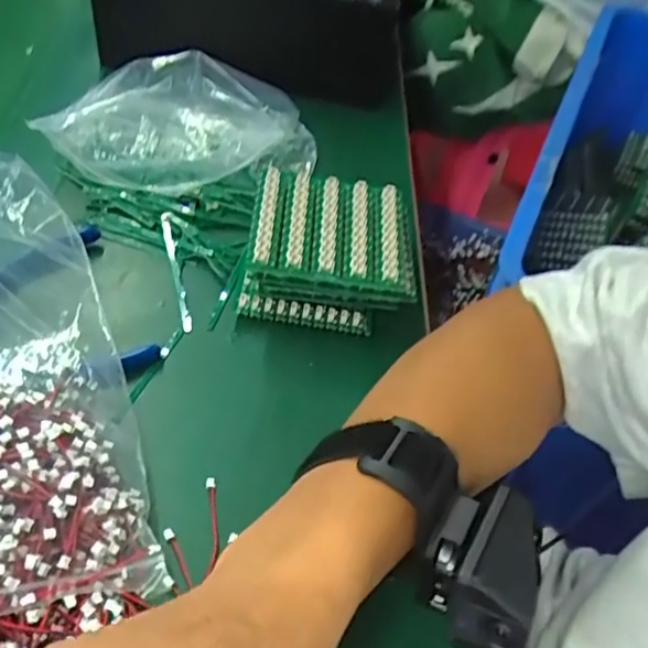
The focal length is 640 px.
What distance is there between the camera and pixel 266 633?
182 millimetres

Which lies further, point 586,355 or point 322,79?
point 322,79

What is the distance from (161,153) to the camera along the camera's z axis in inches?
17.54

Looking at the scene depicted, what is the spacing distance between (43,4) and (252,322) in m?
0.401

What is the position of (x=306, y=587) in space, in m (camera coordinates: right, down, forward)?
(-0.005, 0.082, 0.196)

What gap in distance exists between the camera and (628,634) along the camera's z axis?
0.330m

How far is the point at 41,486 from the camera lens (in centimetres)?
26.1

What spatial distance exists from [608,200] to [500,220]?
1242 mm

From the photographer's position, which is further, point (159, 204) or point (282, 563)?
point (159, 204)

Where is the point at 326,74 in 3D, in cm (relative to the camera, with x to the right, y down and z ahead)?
(0.3, -30.1, 76.5)

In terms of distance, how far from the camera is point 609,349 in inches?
11.50

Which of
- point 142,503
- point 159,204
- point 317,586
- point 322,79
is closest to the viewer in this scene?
point 317,586

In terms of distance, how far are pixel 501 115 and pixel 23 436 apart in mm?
1138

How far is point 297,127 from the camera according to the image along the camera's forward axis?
47.3 cm

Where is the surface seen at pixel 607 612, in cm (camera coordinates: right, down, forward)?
(15.0, 15.3, 33.7)

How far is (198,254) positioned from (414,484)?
0.226 metres

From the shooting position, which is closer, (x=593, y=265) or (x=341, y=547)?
(x=341, y=547)

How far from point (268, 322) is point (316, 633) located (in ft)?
0.682

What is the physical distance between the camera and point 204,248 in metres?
0.403

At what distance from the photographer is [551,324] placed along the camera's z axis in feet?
0.998

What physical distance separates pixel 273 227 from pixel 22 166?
13.8 cm

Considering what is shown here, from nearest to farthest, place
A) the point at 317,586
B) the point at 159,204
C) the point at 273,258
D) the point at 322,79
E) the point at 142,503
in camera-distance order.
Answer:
the point at 317,586 → the point at 142,503 → the point at 273,258 → the point at 159,204 → the point at 322,79

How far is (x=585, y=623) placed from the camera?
0.349 meters
